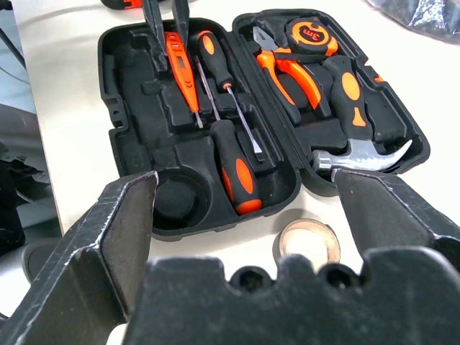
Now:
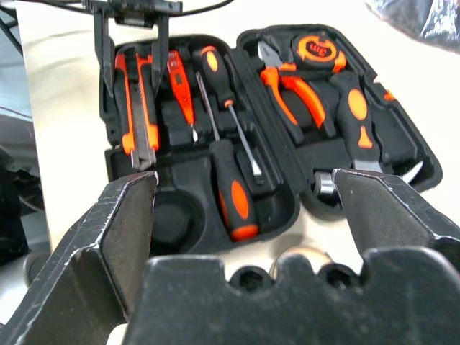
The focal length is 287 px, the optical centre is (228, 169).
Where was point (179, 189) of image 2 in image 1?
[184, 166]
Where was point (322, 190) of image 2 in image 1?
[320, 167]
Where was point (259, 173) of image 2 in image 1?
[260, 151]
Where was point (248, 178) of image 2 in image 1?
[250, 156]
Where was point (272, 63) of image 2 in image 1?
[268, 46]
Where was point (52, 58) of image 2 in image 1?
[48, 42]
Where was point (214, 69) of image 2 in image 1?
[211, 52]
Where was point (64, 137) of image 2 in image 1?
[66, 120]
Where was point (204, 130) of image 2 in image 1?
[205, 110]
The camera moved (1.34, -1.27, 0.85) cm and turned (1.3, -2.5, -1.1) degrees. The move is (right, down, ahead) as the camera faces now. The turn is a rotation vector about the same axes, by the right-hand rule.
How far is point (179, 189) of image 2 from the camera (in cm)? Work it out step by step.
In image 1: (184, 166)
Lens distortion: small
With the camera's turn undone = (184, 166) rotated by (-1.3, 2.5, 1.1) degrees = (197, 172)
Shift in x = 197 − 179 = 18 px
Pixels from centre = 197 − 228 = -31 px
Depth = (focal length × move right − pixels from centre × move ahead) / shift = (287 × 1.34 − (-31) × 0.85) / 18 = (384.58 − (-26.35)) / 18 = 410.93 / 18 = 22.8 cm
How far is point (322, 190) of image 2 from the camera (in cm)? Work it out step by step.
In image 1: (320, 167)
Lens distortion: small
With the camera's turn undone = (320, 167) rotated by (-1.3, 2.5, 1.1) degrees = (334, 175)
Shift in y = 175 − 190 = -15 px
Pixels from centre = 175 − 169 = 6 px
Depth = (focal length × move down − pixels from centre × move ahead) / shift = (287 × (-1.27) − 6 × 0.85) / (-15) = (-364.49 − 5.1) / (-15) = -369.59 / (-15) = 24.6 cm
